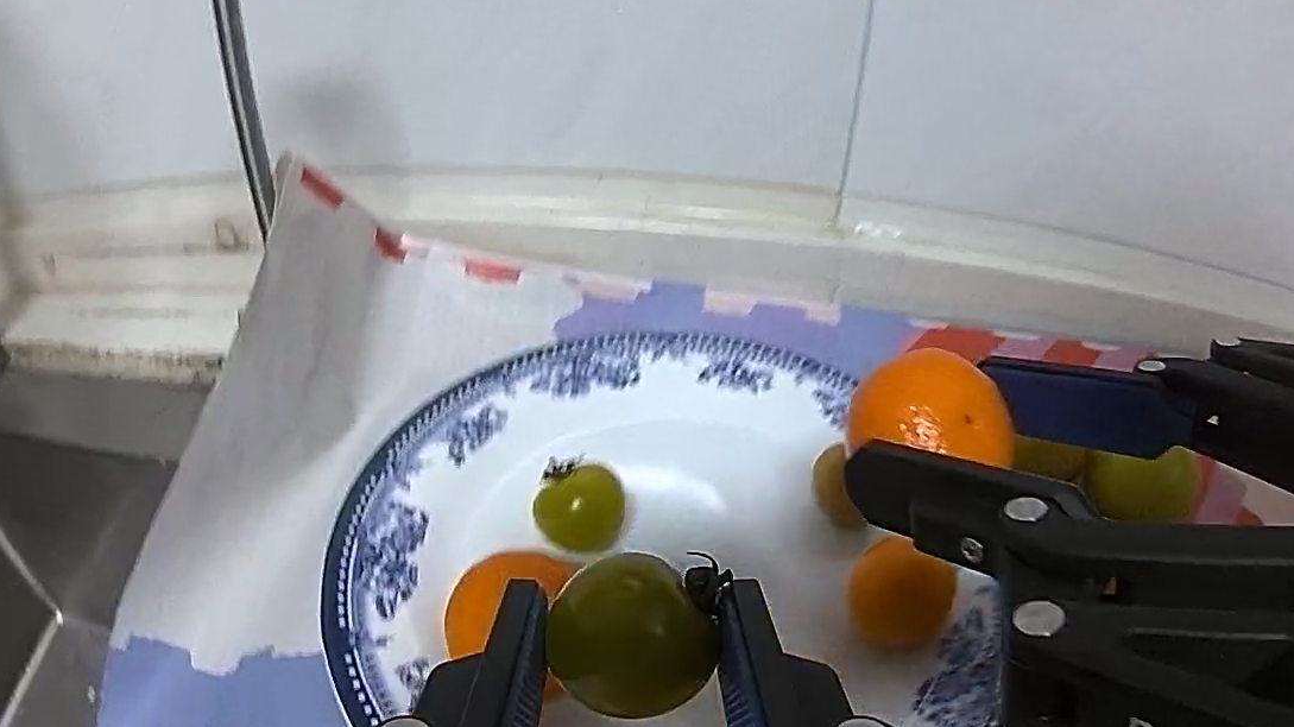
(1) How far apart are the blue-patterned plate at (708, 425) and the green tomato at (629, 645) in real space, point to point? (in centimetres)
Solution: 16.9 centimetres
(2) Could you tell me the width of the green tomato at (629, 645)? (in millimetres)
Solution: 25 millimetres
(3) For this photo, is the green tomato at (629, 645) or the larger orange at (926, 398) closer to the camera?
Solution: The green tomato
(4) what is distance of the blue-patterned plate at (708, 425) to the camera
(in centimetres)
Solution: 27.5 centimetres
